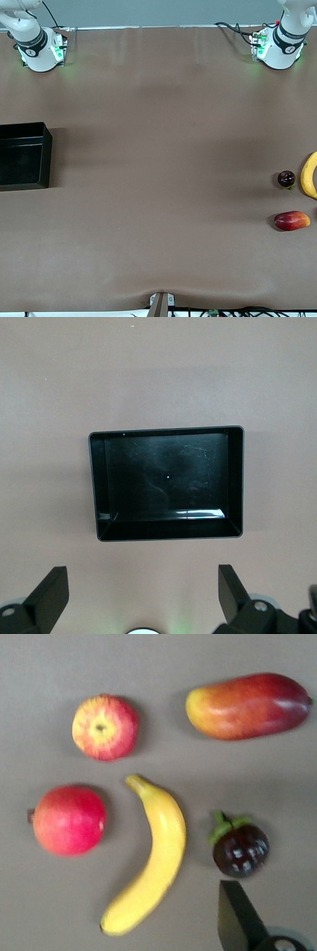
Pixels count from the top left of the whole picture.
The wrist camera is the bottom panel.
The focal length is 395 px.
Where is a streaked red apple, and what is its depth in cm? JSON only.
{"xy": [106, 728], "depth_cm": 39.4}
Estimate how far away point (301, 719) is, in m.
0.39
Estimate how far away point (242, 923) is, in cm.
11.9
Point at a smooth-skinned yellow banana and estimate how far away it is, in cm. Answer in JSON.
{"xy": [155, 860], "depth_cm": 43.6}
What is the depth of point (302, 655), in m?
0.42
